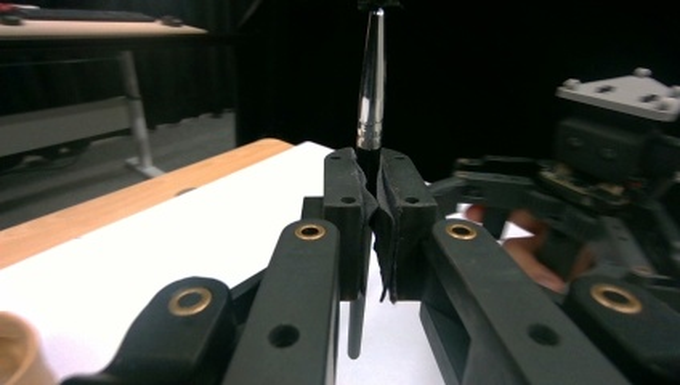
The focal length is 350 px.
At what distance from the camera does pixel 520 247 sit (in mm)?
250

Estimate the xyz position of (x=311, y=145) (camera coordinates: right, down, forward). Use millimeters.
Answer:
(-52, -89, 650)

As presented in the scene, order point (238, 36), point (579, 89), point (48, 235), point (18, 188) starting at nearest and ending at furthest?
1. point (579, 89)
2. point (48, 235)
3. point (238, 36)
4. point (18, 188)

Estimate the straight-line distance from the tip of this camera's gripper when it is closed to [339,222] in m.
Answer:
0.026

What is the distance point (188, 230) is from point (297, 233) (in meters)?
0.364

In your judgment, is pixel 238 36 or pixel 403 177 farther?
pixel 238 36

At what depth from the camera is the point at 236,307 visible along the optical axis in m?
0.066

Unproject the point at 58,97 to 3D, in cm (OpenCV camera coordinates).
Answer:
(-128.4, -43.7, 157.4)

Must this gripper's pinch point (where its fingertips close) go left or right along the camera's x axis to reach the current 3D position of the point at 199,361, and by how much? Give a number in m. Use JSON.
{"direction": "left", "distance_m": 0.024}

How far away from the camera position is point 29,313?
282mm

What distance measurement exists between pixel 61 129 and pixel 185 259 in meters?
1.513

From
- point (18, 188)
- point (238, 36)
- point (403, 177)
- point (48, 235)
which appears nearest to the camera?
point (403, 177)

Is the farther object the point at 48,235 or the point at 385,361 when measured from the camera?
the point at 48,235

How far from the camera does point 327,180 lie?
0.097m

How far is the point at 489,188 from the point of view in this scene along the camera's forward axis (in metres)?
0.218

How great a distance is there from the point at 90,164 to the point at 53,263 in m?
1.798

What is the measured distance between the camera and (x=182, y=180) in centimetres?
52.1

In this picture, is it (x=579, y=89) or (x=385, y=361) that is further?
(x=385, y=361)

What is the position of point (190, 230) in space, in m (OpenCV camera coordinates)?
(-0.172, 0.043, 0.398)

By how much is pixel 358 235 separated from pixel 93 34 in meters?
1.224

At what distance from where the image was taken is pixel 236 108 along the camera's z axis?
4.768ft

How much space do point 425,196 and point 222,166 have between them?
53.4 centimetres

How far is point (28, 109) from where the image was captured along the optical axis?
152.7 cm

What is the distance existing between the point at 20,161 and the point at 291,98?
1395mm

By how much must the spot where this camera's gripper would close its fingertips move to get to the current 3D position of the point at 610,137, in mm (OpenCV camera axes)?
(147, -27, 86)

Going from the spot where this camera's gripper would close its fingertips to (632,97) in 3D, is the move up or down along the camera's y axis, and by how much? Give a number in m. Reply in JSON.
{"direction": "up", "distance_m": 0.048}

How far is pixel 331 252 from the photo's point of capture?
0.228ft
